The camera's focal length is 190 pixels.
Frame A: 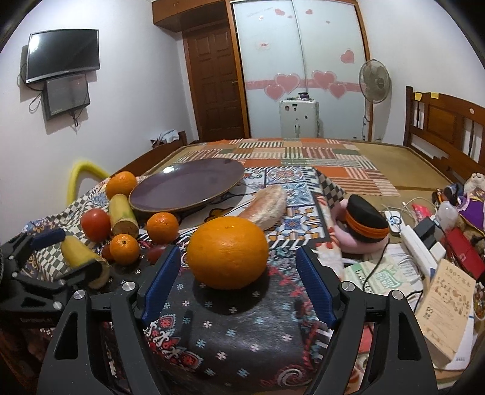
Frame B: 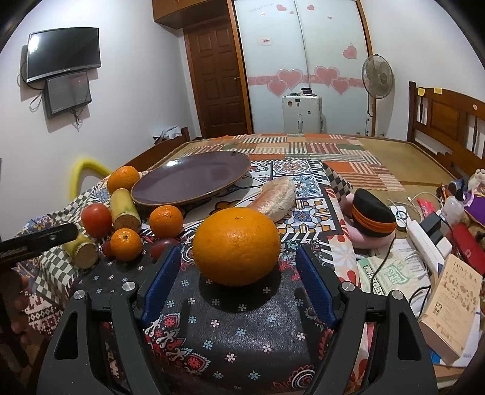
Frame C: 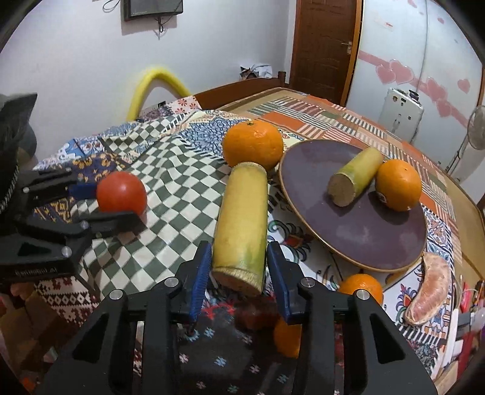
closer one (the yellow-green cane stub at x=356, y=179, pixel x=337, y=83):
the yellow-green cane stub at x=356, y=179
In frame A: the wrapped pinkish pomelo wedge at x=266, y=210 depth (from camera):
19.7 cm
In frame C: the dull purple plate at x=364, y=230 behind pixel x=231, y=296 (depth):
2.8 cm
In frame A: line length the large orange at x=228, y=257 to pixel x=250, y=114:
216.9 cm
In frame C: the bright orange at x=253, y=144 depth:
17.7 cm
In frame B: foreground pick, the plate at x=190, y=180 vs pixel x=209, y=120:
the plate at x=190, y=180
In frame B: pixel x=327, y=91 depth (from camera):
162.1 cm
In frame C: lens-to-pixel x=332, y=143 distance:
23.1 cm
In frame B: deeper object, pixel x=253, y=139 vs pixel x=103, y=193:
pixel x=253, y=139
